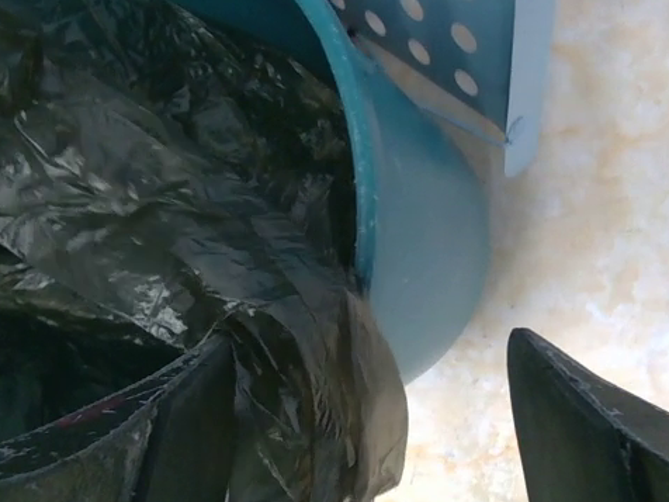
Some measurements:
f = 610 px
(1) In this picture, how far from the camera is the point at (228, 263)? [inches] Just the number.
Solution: 6.1
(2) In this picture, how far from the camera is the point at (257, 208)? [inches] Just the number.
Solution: 7.0
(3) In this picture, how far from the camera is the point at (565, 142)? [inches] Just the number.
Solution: 15.9
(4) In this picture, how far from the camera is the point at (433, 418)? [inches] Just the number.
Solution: 17.4
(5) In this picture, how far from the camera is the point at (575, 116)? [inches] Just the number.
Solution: 15.8
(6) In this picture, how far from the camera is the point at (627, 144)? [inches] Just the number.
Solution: 15.2
